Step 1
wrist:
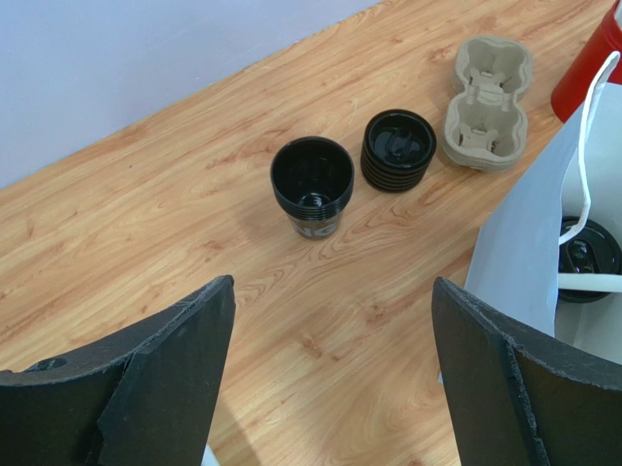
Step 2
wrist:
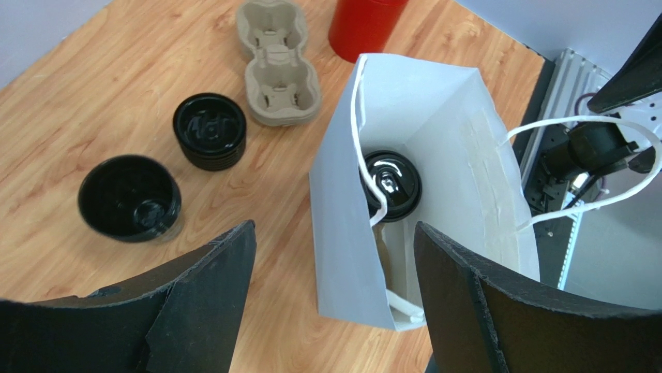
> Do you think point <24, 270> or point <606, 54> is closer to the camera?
Point <24, 270>.
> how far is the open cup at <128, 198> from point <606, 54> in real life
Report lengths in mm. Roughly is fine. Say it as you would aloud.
Nine hundred forty-one millimetres.
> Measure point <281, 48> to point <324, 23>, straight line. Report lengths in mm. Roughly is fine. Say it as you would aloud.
One hundred sixty-one millimetres.
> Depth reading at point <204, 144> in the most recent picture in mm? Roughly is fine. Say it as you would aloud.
Four hundred thirty-one millimetres.
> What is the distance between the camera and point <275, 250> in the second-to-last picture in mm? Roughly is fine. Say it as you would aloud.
Five hundred forty-nine millimetres.
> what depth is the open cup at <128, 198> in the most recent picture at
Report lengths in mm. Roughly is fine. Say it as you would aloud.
Three hundred ninety-six millimetres.
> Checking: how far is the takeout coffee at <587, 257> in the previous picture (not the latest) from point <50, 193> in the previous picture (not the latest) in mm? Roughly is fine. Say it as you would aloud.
Six hundred seventy millimetres.
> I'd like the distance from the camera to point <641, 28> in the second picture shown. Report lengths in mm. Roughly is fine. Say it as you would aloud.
Six hundred fifty-two millimetres.
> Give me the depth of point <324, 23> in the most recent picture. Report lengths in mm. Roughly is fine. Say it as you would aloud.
Six hundred fourteen millimetres.
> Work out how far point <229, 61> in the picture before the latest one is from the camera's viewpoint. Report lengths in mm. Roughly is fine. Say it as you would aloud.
Six hundred forty-five millimetres.
